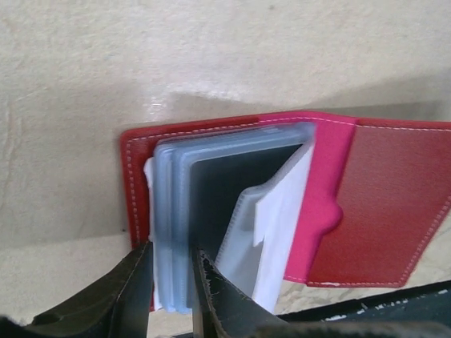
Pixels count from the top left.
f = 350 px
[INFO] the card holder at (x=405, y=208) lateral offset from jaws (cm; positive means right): +11.1
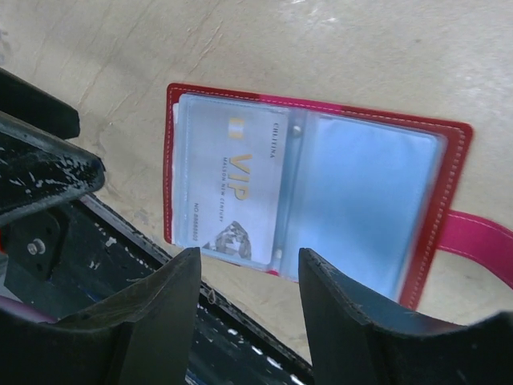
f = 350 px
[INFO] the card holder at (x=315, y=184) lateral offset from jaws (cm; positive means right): +3.4
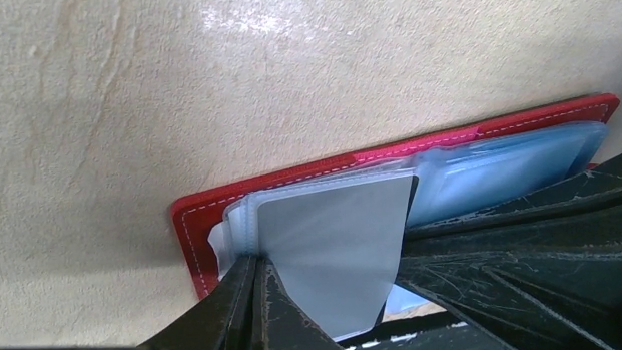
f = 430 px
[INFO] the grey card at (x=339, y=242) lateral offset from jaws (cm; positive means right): +2.9
